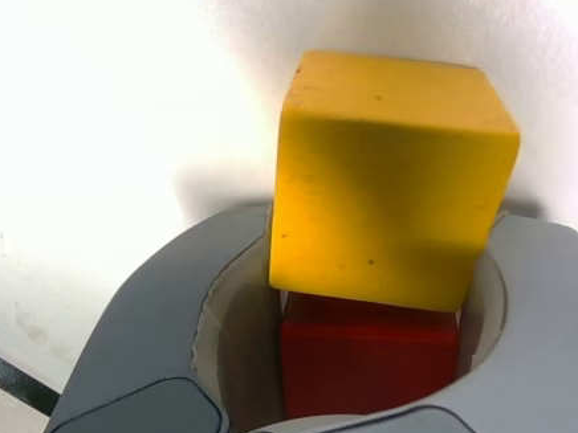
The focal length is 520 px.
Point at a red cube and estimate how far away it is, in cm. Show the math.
Position in the image: (357, 358)
Opposite edges: (281, 355), (456, 355)
Size in the image = 456 - 281 = 175 px
True size ≈ 3.7 cm
Depth = focal length * true size / size in the image = 520 * 3.7 / 175 = 11.0 cm
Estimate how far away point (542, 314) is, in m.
0.07
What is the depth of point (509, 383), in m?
0.06
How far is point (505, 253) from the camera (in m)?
0.09
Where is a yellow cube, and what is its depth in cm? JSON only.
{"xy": [398, 150], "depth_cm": 8.7}
